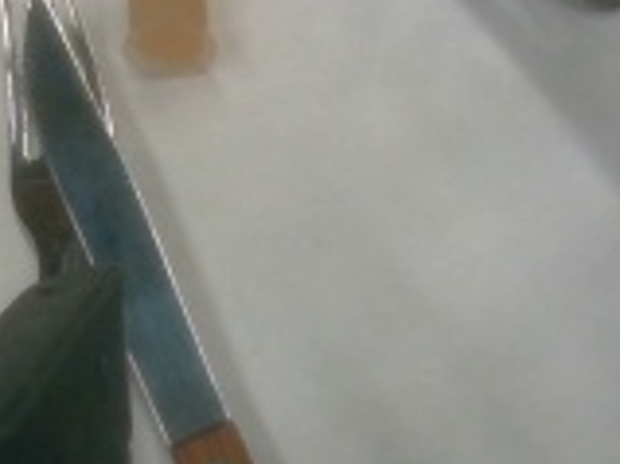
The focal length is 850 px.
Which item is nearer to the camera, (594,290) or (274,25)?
(594,290)

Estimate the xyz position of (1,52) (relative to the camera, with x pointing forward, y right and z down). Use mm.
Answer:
(207, -75, -43)

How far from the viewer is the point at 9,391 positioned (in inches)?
2.82

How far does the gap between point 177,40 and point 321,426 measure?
0.09 m

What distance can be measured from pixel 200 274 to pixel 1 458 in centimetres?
11.9

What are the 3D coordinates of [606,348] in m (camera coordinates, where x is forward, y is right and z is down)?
(0.177, 0.062, 0.025)

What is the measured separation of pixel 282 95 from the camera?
0.20m

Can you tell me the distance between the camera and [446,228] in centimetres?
18.7

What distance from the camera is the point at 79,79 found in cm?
19.2

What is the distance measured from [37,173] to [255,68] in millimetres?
56

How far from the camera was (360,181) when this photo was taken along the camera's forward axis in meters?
0.19

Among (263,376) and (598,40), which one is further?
(598,40)

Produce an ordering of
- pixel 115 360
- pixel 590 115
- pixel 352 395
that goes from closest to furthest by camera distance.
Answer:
1. pixel 115 360
2. pixel 352 395
3. pixel 590 115

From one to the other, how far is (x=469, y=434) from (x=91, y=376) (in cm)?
10.4

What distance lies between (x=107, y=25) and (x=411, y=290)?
9.9 centimetres

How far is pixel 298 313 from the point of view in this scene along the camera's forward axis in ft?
0.59

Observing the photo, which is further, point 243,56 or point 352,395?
point 243,56

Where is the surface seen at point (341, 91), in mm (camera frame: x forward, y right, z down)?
(201, 7, -33)

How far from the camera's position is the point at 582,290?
181mm

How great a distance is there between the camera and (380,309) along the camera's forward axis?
18.1 cm

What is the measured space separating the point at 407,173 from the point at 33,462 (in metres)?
0.13

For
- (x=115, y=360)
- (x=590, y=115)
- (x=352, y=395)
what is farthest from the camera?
(x=590, y=115)

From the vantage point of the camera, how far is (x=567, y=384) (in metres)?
0.17
